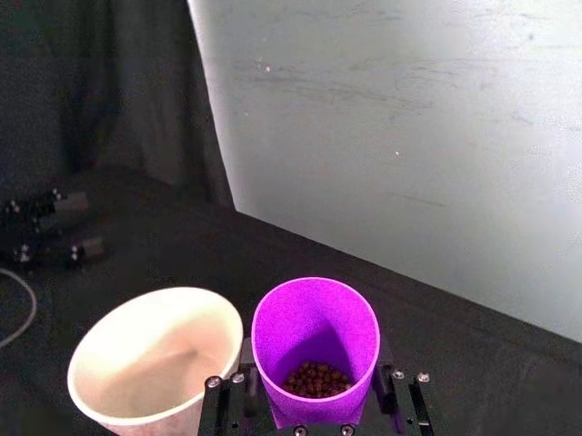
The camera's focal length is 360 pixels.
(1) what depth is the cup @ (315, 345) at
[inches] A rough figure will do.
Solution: 7in.
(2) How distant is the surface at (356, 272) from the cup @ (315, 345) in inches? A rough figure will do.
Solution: 12in.
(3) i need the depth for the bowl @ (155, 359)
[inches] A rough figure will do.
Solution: 14in.
